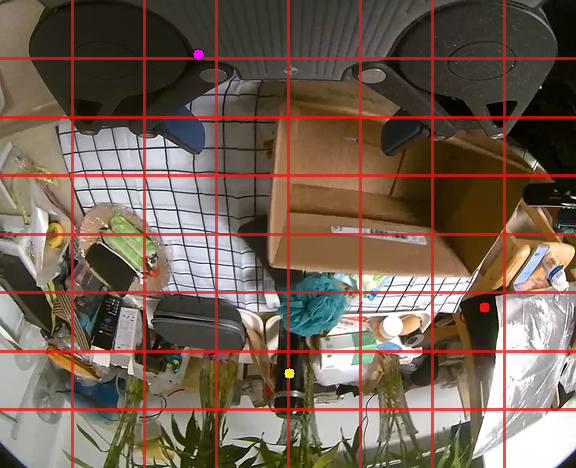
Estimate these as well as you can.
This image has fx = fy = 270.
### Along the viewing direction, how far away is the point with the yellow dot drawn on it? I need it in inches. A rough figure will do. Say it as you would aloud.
nineteen inches

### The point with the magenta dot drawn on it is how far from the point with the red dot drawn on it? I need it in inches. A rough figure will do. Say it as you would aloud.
thirty-five inches

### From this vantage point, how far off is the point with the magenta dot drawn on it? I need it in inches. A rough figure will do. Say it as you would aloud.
two inches

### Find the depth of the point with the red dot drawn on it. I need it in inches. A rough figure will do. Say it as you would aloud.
twenty-four inches

